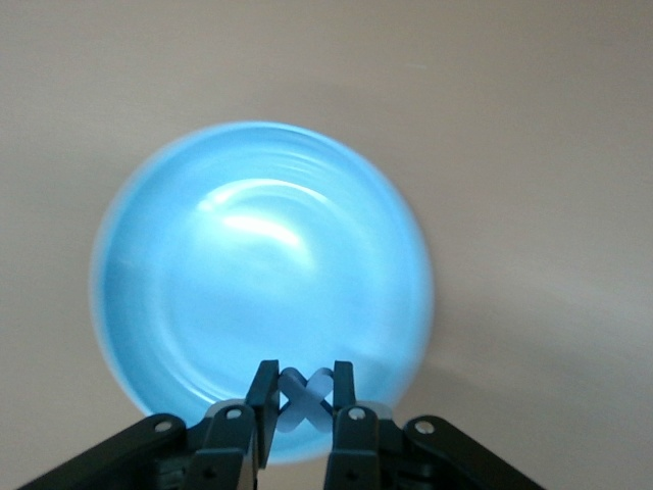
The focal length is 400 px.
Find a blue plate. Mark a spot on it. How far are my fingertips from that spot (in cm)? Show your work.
Where the fingertips would meet: at (304, 399), depth ≈ 16.4 cm
Blue plate: at (257, 244), depth ≈ 25.3 cm
Ahead = object depth - fingertip depth = 25.3 - 16.4 = 8.9 cm
Right of the fingertips ≈ -3.6 cm
Down from the fingertips ≈ -6.5 cm
Distance = √(ahead² + right² + down²) = √(8.9² + (-3.6)² + (-6.5)²) = 11.6 cm
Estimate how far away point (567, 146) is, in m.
0.239
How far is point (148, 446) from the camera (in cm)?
10.1
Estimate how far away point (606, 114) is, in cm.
23.7
